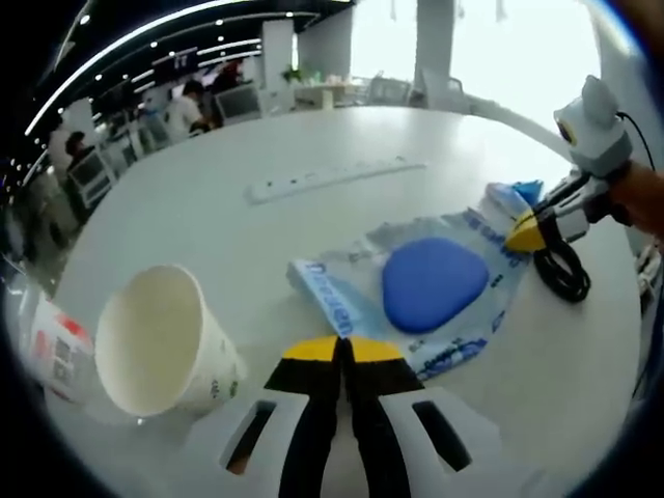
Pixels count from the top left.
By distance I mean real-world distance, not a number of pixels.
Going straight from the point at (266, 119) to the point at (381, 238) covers 70.3 cm.
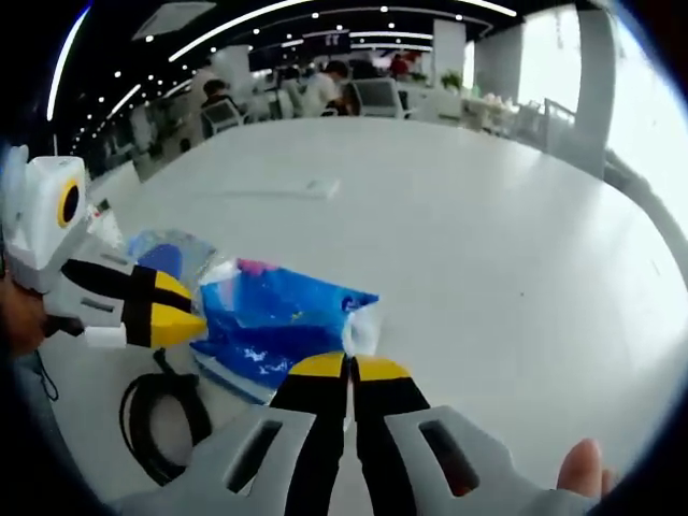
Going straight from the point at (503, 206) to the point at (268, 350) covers 36.5 cm.
